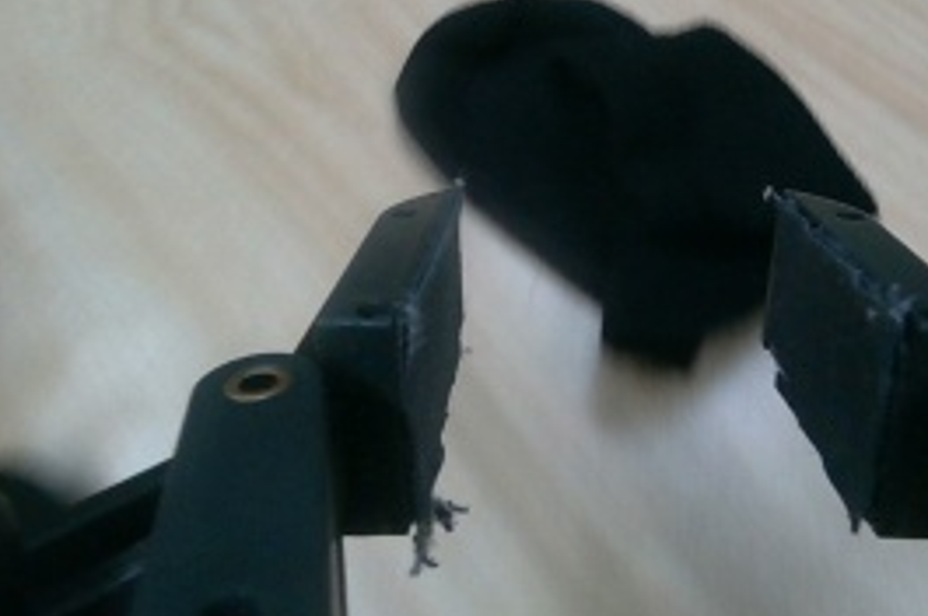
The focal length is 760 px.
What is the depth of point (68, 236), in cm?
21.0
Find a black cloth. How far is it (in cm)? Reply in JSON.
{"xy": [618, 134], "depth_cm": 18.5}
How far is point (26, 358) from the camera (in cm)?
19.1
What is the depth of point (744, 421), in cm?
17.7
